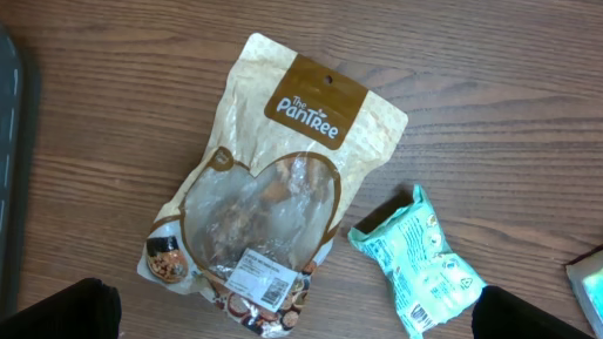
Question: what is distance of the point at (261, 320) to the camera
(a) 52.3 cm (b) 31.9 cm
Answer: b

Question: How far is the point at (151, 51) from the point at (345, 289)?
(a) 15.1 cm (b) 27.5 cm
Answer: b

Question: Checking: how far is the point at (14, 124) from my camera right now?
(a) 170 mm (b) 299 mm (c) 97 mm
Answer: b

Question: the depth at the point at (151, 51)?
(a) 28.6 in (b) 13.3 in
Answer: b

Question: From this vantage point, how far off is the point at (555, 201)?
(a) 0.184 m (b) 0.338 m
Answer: b

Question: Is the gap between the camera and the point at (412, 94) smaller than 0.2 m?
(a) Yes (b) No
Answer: b

